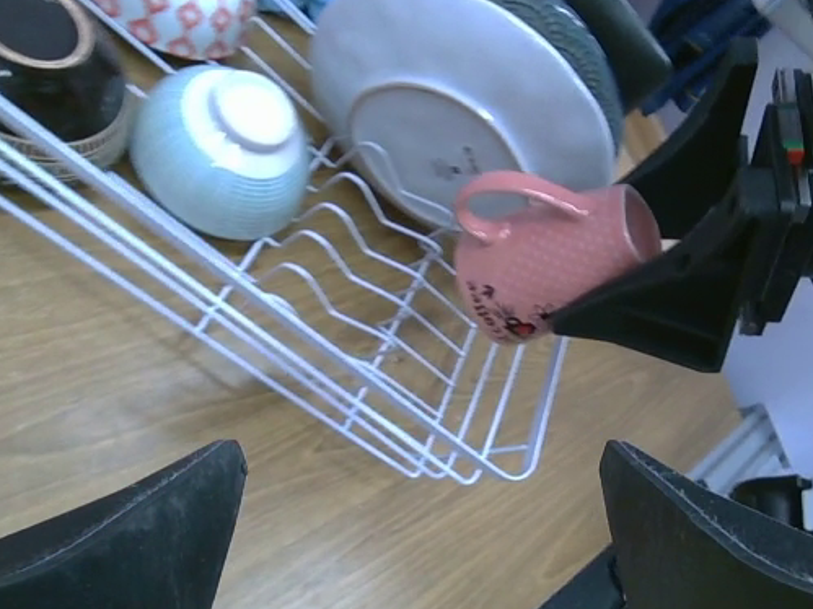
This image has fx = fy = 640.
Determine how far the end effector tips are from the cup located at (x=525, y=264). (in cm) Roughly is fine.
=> I'd put it at 17 centimetres.
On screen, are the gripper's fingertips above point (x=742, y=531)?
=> Yep.
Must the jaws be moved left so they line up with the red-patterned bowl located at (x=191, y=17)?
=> Yep
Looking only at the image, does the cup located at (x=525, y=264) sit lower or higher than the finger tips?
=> In the image, the cup located at (x=525, y=264) appears higher than the finger tips.
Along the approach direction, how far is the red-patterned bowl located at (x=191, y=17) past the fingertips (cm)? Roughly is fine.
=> That'd be 34 centimetres.
